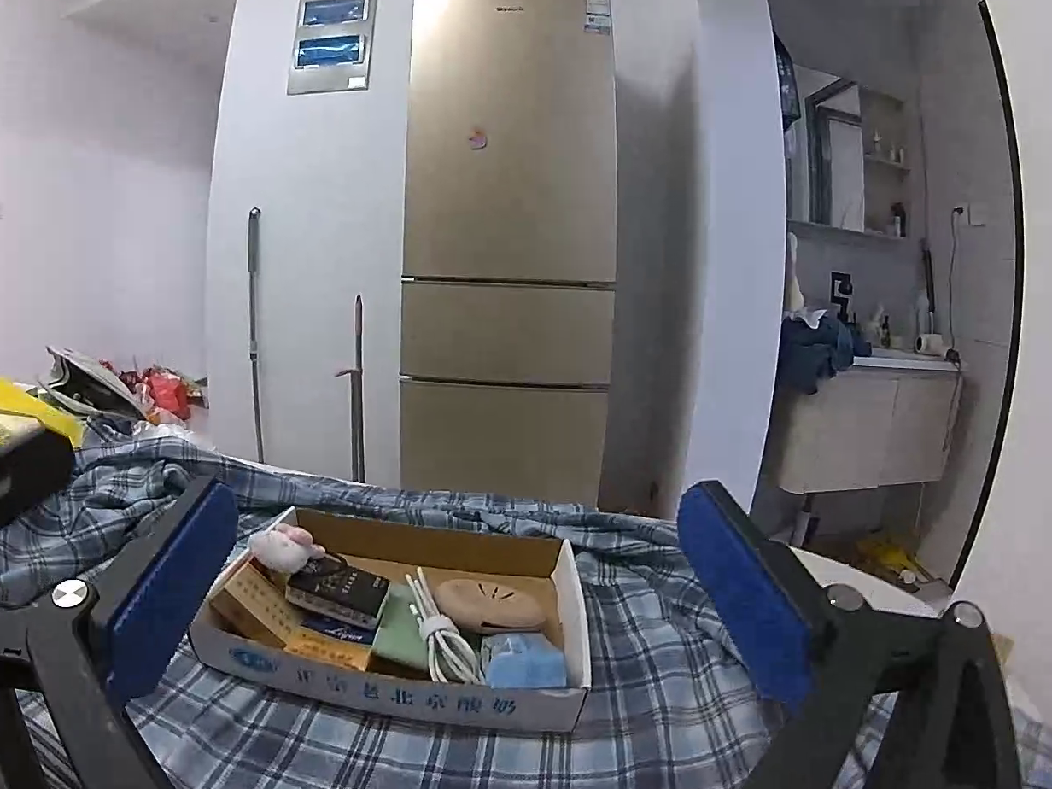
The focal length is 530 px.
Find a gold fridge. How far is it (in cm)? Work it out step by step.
Pixel: (505, 237)
Opposite edges: (403, 235), (616, 242)
Apparent size = √((616 - 403)² + (242 - 235)²) = 213 px
Actual size ≈ 52.1 cm
Distance = focal length × actual size / apparent size = 530 × 52.1 / 213 = 129.6 cm
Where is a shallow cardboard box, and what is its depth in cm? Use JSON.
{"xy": [388, 695], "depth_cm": 23.7}
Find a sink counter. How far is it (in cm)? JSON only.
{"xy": [873, 417], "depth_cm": 117.8}
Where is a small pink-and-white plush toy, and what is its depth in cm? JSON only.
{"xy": [283, 545], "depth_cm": 30.9}
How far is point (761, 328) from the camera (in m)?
1.232
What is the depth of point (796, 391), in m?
1.253
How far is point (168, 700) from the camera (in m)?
0.220
